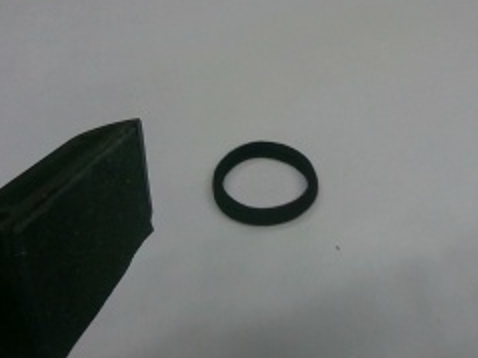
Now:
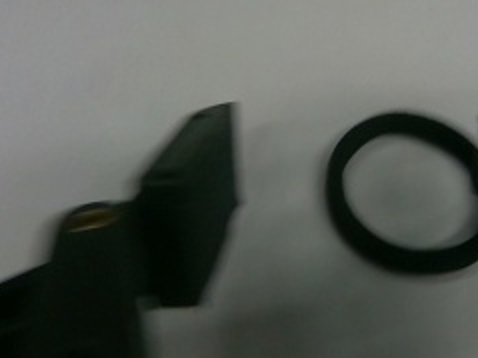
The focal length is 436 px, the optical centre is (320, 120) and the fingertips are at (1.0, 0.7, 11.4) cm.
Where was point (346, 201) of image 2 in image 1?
[224, 192]
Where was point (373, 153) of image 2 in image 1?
[243, 169]
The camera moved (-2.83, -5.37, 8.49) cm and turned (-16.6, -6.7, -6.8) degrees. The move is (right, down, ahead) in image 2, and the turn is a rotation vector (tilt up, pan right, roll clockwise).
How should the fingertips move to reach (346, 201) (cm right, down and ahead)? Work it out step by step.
Match in image 1: (224, 192)
Lens distortion: small
With the camera's turn undone = (224, 192) rotated by (16.6, 6.7, 6.8) degrees = (277, 56)
Parallax in y = 56 - 201 = -145 px
Pixels from centre = 56 - 120 = -64 px
Depth = (focal length × move down - pixels from centre × move ahead) / parallax = (436 × (-5.37) - (-64) × 8.49) / (-145) = (-2341.32 - (-543.36)) / (-145) = -1797.96 / (-145) = 12.4 cm
Right of the camera = (x - centre x) × depth / focal length = (346 - 320) × 12.4 / 436 = 0.7 cm
Down from the camera = (y - centre y) × depth / focal length = (201 - 120) × 12.4 / 436 = 2.3 cm
Offset = (right, down, depth) - fingertips = (0.7, 2.3, 12.4) - (1.0, 0.7, 11.4) = (-0.3, 1.6, 1.0) cm
Between the fingers? no
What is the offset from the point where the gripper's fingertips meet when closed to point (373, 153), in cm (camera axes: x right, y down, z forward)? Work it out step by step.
Match in image 1: (243, 169)
Lens distortion: small
With the camera's turn undone = (243, 169) rotated by (16.6, 6.7, 6.8) degrees = (297, 36)
Parallax in y = 36 - 153 = -117 px
Pixels from centre = 36 - 120 = -84 px
Depth = (focal length × move down - pixels from centre × move ahead) / parallax = (436 × (-5.37) - (-84) × 8.49) / (-117) = (-2341.32 - (-713.16)) / (-117) = -1628.16 / (-117) = 13.9 cm
Right of the camera = (x - centre x) × depth / focal length = (373 - 320) × 13.9 / 436 = 1.7 cm
Down from the camera = (y - centre y) × depth / focal length = (153 - 120) × 13.9 / 436 = 1.1 cm
Offset = (right, down, depth) - fingertips = (1.7, 1.1, 13.9) - (1.0, 0.7, 11.4) = (0.7, 0.4, 2.5) cm
Between the fingers? no
